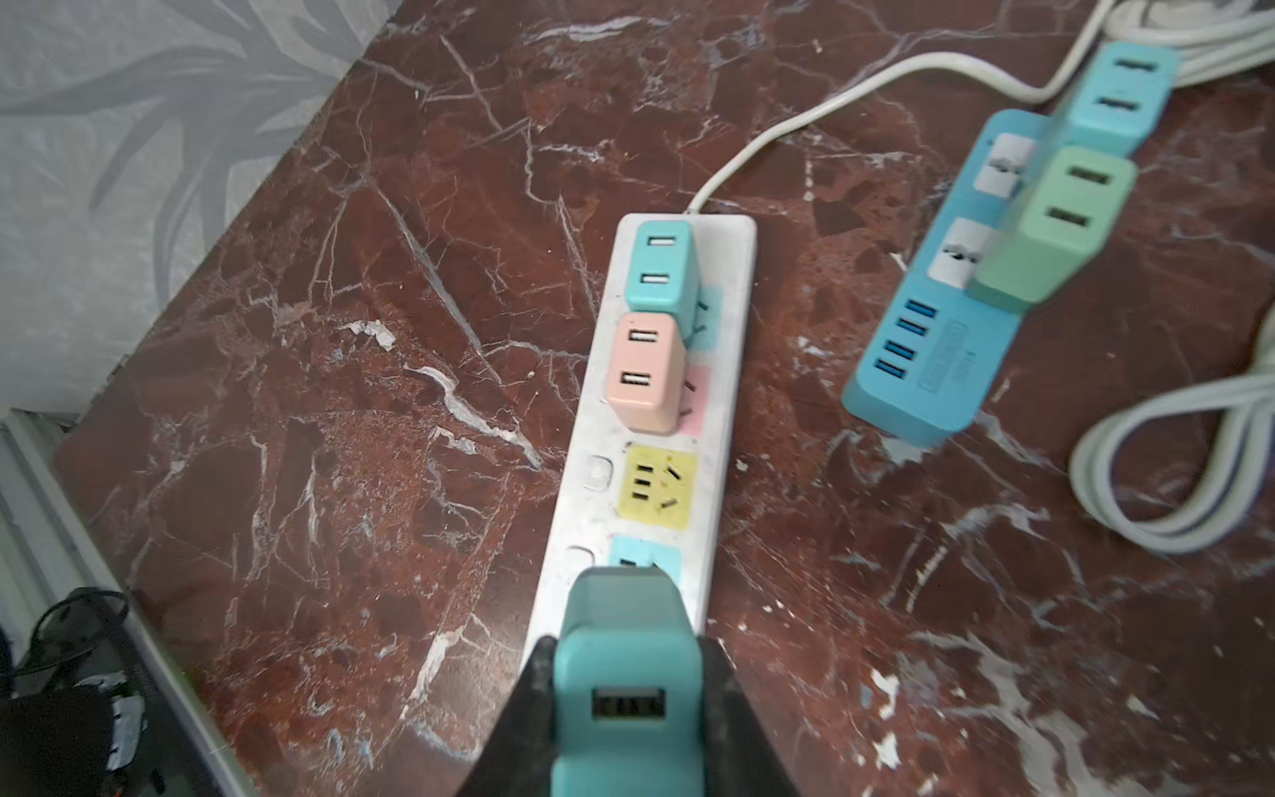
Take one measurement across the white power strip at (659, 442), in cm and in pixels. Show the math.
Real size ≈ 7.9 cm
Edge pixels: (574, 424), (729, 457)
Size in pixels = √((729 - 574)² + (457 - 424)²) = 158 px
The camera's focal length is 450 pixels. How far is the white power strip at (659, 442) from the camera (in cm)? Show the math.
Distance from the camera = focal length × real size / size in pixels = 450 × 7.9 / 158 = 22.5 cm
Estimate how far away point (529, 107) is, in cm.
35.6
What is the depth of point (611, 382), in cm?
18.7
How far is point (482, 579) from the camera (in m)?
0.26
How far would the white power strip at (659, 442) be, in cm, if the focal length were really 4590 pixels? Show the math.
Distance from the camera = focal length × real size / size in pixels = 4590 × 7.9 / 158 = 229.5 cm
